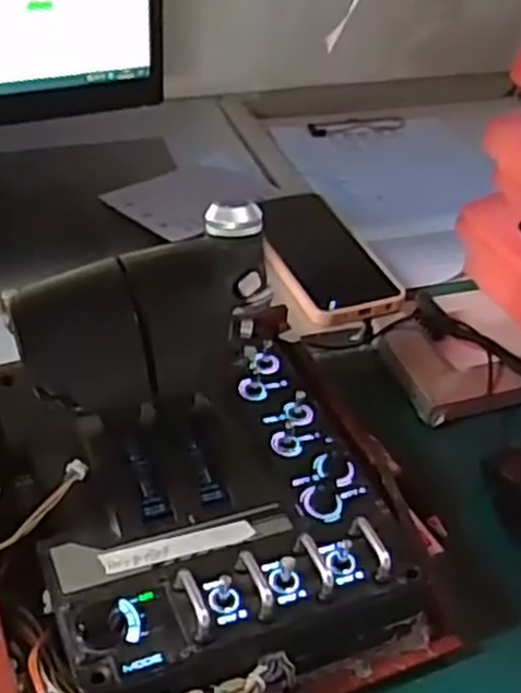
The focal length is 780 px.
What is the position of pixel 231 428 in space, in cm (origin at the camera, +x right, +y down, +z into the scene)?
(-1.7, 4.8, 45.3)

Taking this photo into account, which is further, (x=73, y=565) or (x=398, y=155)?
(x=398, y=155)

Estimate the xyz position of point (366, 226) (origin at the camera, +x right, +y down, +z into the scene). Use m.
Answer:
(0.102, -0.114, 0.776)

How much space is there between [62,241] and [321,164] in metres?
0.300

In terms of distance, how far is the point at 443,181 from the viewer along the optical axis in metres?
0.853

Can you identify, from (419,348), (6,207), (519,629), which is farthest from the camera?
(6,207)

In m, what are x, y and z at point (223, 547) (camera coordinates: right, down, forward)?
(-0.019, 0.103, 0.391)

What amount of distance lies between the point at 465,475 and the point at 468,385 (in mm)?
69

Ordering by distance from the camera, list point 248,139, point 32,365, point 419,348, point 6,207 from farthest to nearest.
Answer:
point 248,139 → point 6,207 → point 419,348 → point 32,365

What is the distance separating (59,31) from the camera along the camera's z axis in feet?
2.209

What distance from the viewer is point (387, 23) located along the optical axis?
94.7 centimetres

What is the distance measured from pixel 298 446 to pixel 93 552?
134 mm

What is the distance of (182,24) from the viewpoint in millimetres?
870

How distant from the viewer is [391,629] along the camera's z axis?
0.403m

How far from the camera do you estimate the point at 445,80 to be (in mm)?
996

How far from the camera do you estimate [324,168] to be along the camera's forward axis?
85.3 centimetres

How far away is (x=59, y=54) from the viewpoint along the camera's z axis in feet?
2.243

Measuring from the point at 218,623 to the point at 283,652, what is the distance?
0.037 meters

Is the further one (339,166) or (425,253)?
(339,166)

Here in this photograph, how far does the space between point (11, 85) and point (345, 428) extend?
1.411 ft

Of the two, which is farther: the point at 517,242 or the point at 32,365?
the point at 517,242

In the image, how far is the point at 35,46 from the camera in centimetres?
67.2

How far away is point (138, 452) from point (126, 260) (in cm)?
10.6
